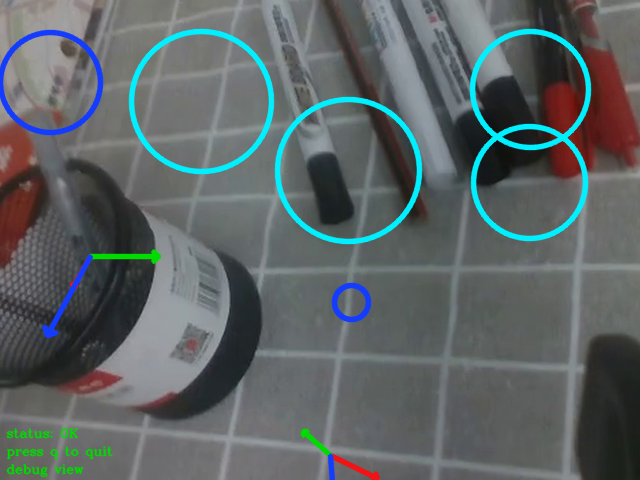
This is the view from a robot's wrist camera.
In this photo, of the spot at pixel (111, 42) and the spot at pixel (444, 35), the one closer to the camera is the spot at pixel (444, 35).
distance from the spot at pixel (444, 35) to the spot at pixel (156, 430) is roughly 0.221 meters
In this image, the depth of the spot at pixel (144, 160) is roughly 0.448 meters.
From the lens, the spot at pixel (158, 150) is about 0.446 meters away.
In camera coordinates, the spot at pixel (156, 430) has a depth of 0.377 meters.
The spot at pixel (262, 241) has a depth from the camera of 0.388 meters.
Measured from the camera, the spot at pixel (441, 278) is 0.338 meters away.
